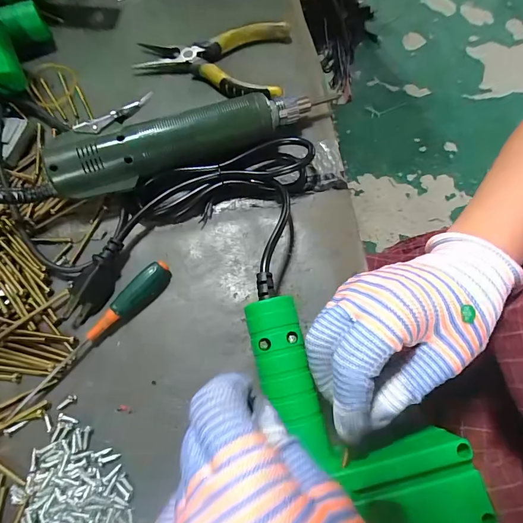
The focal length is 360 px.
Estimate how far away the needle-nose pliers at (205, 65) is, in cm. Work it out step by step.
Opposite edges: (133, 68), (290, 27)
True span parallel to the image plane ≈ 15.8 cm
Span in pixels = √((290 − 133)² + (68 − 27)²) = 162 px
Distance = focal length × true span / span in pixels = 360 × 15.8 / 162 = 35.1 cm
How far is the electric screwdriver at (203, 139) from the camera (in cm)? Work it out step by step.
Opposite edges: (42, 160), (329, 101)
True span parallel to the image plane ≈ 24.8 cm
Span in pixels = √((329 − 42)² + (160 − 101)²) = 293 px
Distance = focal length × true span / span in pixels = 360 × 24.8 / 293 = 30.5 cm
